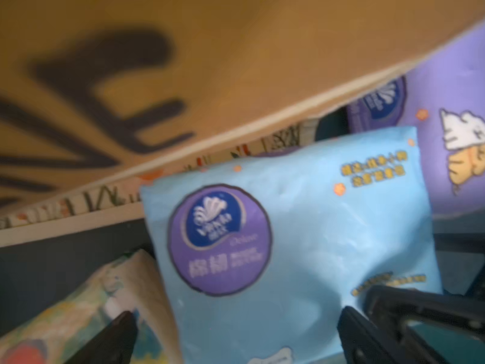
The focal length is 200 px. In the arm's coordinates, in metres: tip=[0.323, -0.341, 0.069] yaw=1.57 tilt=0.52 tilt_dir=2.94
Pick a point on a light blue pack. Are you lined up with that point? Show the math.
Light blue pack: pixel (277, 235)
Going straight down, the gripper lands at: (238, 303)
Gap right in the picture: about 0.017 m
Gap up in the picture: about 0.030 m
Picture right, in the arm's axes = (cos(yaw), sin(yaw)) = (cos(1.57), sin(1.57)) = (0.001, 1.000)
Picture up, in the arm's axes = (-sin(yaw), cos(yaw)) = (-1.000, 0.001)
Move = gap right * picture right + gap up * picture up = 0.017 * (0.001, 1.000) + 0.030 * (-1.000, 0.001) = (-0.030, 0.017) m
Goal = tip + move = (0.323, -0.341) + (-0.030, 0.017) = (0.293, -0.324) m
Length of the move = sqrt((-0.030)^2 + 0.017^2) = 0.034 m
Lined up (within 0.02 m)? 0.034 >= 0.02, so no
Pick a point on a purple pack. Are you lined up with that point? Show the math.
Purple pack: pixel (463, 96)
Going straight down, the gripper lands at: (238, 303)
Gap right in the picture: about 0.112 m
Gap up in the picture: about 0.092 m
Picture right, in the arm's axes = (cos(yaw), sin(yaw)) = (cos(1.57), sin(1.57)) = (0.001, 1.000)
Picture up, in the arm's axes = (-sin(yaw), cos(yaw)) = (-1.000, 0.001)
Move = gap right * picture right + gap up * picture up = 0.112 * (0.001, 1.000) + 0.092 * (-1.000, 0.001) = (-0.092, 0.112) m
Goal = tip + move = (0.323, -0.341) + (-0.092, 0.112) = (0.231, -0.229) m
Length of the move = sqrt((-0.092)^2 + 0.112^2) = 0.145 m
Lined up (within 0.02 m)? 0.145 >= 0.02, so no
